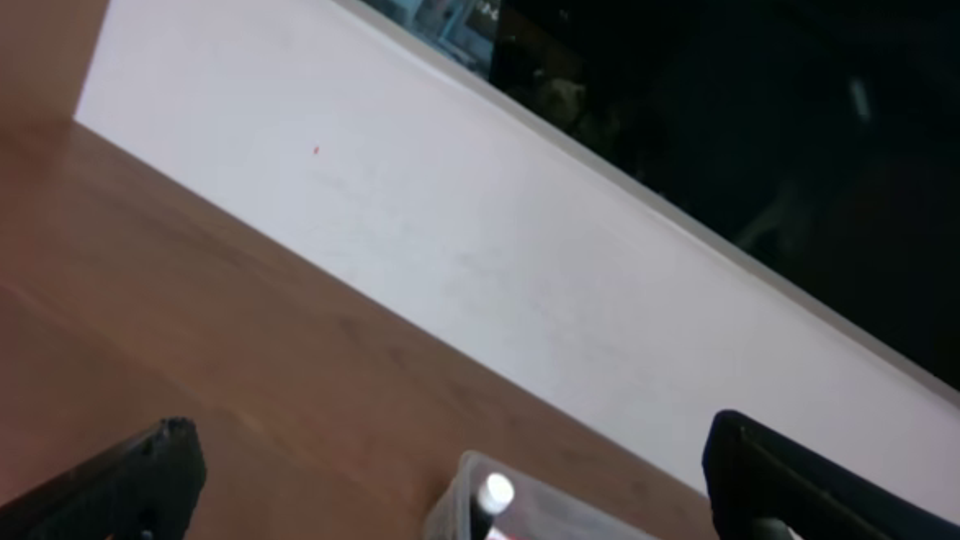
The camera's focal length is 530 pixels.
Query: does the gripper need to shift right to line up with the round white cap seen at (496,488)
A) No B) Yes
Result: B
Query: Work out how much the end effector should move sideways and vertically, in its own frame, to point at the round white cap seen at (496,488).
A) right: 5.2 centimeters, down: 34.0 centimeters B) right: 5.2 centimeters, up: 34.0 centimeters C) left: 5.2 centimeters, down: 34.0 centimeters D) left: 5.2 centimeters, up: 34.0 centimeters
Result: A
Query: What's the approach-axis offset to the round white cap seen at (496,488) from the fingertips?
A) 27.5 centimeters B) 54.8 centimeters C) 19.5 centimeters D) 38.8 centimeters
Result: A
